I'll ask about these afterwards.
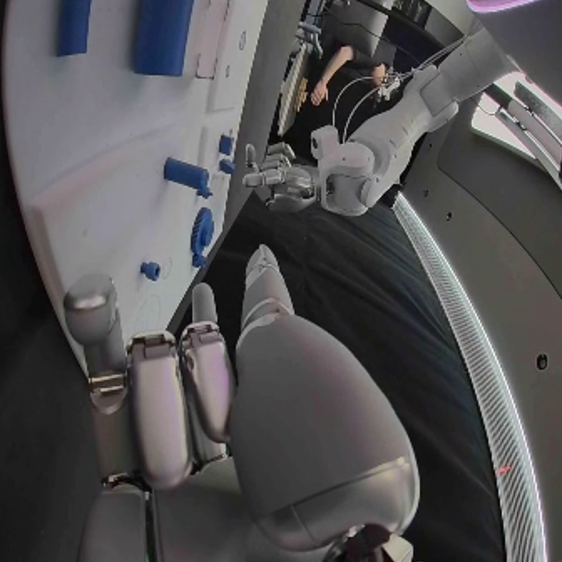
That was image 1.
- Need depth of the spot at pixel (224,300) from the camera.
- about 81.0 centimeters
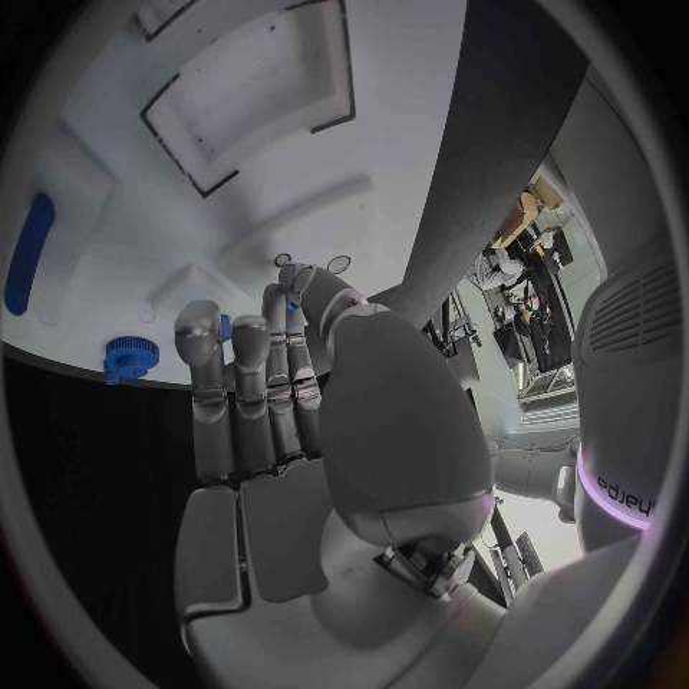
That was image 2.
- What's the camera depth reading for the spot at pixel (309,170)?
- about 8.7 centimeters
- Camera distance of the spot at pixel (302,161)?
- about 8.1 centimeters
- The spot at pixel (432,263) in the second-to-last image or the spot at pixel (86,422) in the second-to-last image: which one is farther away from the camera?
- the spot at pixel (432,263) in the second-to-last image
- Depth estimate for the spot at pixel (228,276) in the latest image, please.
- about 12.4 centimeters
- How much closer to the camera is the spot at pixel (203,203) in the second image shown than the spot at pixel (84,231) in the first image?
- 2.2 centimeters
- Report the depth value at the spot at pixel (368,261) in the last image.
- about 17.8 centimeters
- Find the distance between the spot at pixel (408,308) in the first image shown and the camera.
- about 145.8 centimeters
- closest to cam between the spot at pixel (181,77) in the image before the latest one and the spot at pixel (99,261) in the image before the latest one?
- the spot at pixel (99,261) in the image before the latest one
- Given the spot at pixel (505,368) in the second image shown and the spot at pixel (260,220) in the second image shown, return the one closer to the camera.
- the spot at pixel (260,220) in the second image shown
